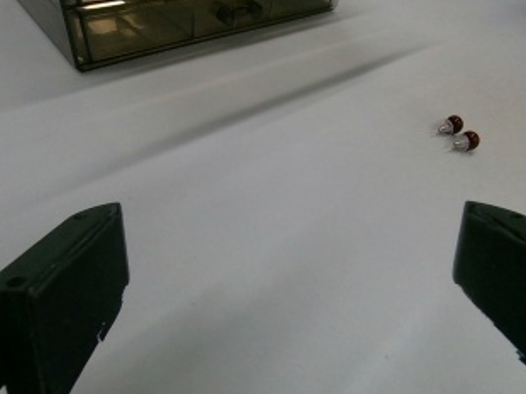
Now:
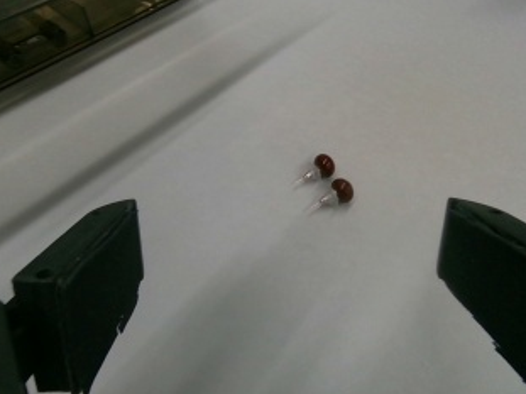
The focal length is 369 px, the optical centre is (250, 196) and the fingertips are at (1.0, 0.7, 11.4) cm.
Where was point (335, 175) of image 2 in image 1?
[463, 130]
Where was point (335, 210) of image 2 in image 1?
[464, 152]
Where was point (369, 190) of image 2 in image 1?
[491, 142]
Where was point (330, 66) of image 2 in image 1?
[448, 70]
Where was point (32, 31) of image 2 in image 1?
[241, 4]
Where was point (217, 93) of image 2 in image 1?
[360, 74]
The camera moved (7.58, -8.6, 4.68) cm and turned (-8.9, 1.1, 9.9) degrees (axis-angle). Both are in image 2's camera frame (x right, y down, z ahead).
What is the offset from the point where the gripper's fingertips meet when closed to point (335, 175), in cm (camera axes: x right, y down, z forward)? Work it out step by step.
Same point in image 1: (463, 130)
Lens distortion: small
Corrected for the turn = (463, 130) rotated by (8.9, -1.1, -9.9) degrees = (444, 33)
Parallax in y = 33 - 175 = -142 px
Pixels from centre = 33 - 196 = -163 px
Depth = (focal length * move down - pixels from centre * move ahead) / parallax = (369 * (-8.6) - (-163) * 4.68) / (-142) = (-3173.4 - (-762.84)) / (-142) = -2410.56 / (-142) = 17.0 cm
Right of the camera = (x - centre x) * depth / focal length = (335 - 250) * 17.0 / 369 = 3.9 cm
Down from the camera = (y - centre y) * depth / focal length = (175 - 196) * 17.0 / 369 = -1.0 cm
From the fingertips = (right, down, depth) - fingertips = (3.9, -1.0, 17.0) - (1.0, 0.7, 11.4) = (2.9, -1.7, 5.6) cm
Is that point where the fingertips would close? no
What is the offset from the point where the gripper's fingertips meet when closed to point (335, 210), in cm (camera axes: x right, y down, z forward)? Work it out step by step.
Same point in image 1: (464, 152)
Lens distortion: small
Corrected for the turn = (464, 152) rotated by (8.9, -1.1, -9.9) degrees = (447, 56)
Parallax in y = 56 - 210 = -154 px
Pixels from centre = 56 - 196 = -140 px
Depth = (focal length * move down - pixels from centre * move ahead) / parallax = (369 * (-8.6) - (-140) * 4.68) / (-154) = (-3173.4 - (-655.2)) / (-154) = -2518.2 / (-154) = 16.4 cm
Right of the camera = (x - centre x) * depth / focal length = (335 - 250) * 16.4 / 369 = 3.8 cm
Down from the camera = (y - centre y) * depth / focal length = (210 - 196) * 16.4 / 369 = 0.6 cm
From the fingertips = (right, down, depth) - fingertips = (3.8, 0.6, 16.4) - (1.0, 0.7, 11.4) = (2.8, -0.1, 5.0) cm
Is that point where the fingertips would close? no
